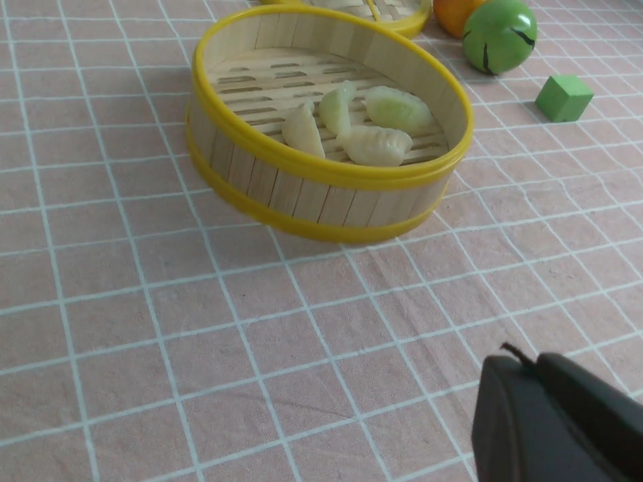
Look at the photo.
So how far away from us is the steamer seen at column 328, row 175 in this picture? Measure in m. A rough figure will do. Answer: 0.39
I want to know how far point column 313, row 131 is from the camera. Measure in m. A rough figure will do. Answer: 0.46
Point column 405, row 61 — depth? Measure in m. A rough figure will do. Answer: 0.53
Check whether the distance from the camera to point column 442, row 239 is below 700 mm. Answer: yep
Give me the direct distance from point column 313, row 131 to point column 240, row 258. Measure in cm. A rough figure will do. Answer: 12
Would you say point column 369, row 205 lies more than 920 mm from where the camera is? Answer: nope
